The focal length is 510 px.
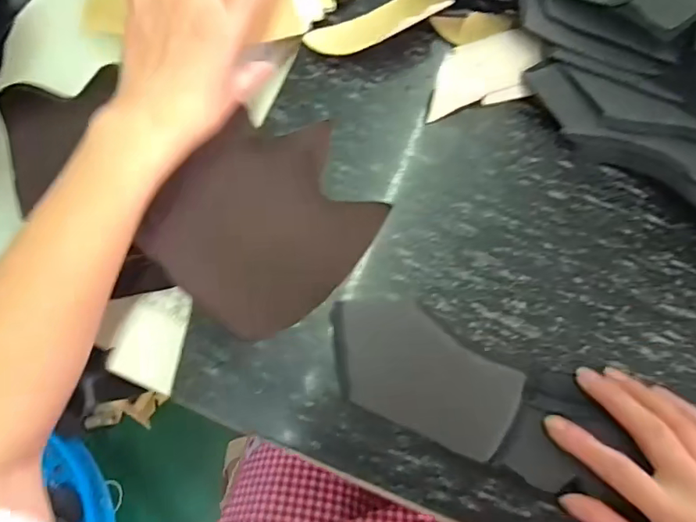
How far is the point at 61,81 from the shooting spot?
369 millimetres

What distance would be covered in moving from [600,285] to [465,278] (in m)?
0.096

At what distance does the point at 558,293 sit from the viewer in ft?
1.207

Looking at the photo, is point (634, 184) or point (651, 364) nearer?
point (651, 364)

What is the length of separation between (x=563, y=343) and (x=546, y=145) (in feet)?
0.496

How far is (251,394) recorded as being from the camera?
1.078 feet

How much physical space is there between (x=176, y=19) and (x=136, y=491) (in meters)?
0.977

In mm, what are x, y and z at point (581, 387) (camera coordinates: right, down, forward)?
(152, 83, 341)

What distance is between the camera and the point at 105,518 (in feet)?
2.734

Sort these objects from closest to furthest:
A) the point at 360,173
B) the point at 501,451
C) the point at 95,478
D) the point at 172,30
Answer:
the point at 172,30
the point at 501,451
the point at 360,173
the point at 95,478

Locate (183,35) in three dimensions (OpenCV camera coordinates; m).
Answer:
(-0.099, -0.135, 0.300)

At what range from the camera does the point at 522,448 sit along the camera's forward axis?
13.02 inches

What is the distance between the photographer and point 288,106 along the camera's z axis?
389 mm

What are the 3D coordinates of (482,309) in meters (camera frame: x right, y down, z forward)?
(0.093, 0.034, 0.360)

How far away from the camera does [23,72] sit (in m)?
0.363

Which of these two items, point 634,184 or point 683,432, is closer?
point 683,432

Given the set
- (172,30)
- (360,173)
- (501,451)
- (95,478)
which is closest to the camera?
(172,30)

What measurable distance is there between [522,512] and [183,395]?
0.230m

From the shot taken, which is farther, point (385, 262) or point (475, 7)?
point (475, 7)

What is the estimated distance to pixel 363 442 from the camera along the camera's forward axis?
327 millimetres

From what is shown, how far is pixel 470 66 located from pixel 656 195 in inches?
6.60

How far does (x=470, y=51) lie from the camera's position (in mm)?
398

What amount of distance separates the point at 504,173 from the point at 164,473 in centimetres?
95.3
